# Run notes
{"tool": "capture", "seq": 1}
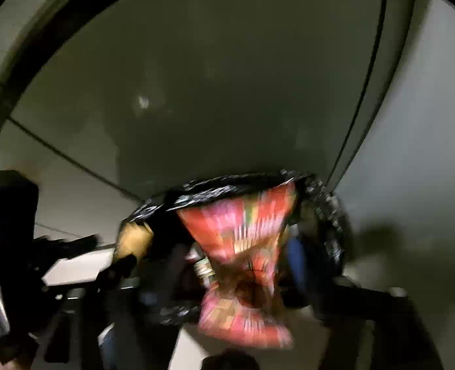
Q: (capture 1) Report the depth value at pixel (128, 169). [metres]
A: 0.273 meters.
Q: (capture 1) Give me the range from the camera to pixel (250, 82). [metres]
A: 0.178 meters.
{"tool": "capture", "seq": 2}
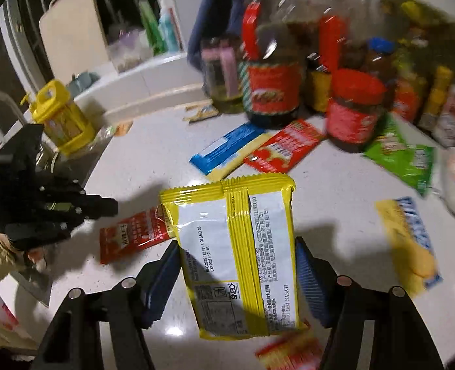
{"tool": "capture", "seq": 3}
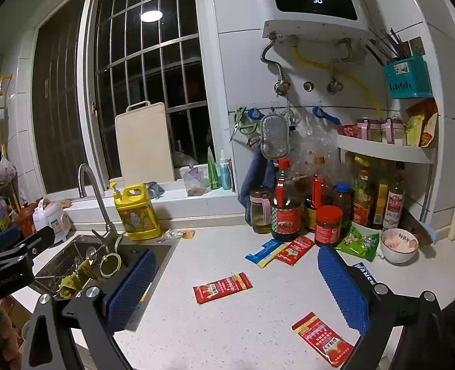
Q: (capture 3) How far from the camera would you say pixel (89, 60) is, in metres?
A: 0.720 meters.
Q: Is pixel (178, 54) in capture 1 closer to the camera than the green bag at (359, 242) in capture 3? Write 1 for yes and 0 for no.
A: 1
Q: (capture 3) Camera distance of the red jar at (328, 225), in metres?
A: 0.503 meters.
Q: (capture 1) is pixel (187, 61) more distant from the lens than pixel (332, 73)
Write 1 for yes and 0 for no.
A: 0
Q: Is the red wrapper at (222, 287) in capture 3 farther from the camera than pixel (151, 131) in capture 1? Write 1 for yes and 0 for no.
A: 1
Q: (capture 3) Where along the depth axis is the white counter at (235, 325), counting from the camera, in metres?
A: 0.343 meters.
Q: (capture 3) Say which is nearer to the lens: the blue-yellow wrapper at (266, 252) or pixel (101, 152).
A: The blue-yellow wrapper at (266, 252).
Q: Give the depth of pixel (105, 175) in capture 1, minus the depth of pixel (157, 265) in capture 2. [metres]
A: 0.182 meters.
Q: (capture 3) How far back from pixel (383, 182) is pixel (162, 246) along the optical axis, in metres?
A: 0.176 meters.
